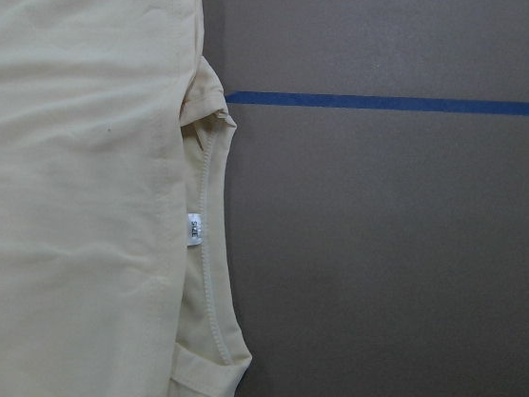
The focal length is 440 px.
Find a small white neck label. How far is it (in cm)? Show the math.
Pixel: (195, 225)
Edges: (195, 213), (195, 245)
Size in pixels = 245 - 213 = 32 px
Actual size: about 2.0 cm
Distance from the camera = focal length * actual size / size in pixels = 440 * 2.0 / 32 = 27.5 cm
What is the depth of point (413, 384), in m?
0.25
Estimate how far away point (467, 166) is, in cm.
29.1
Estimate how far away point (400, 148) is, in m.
0.30
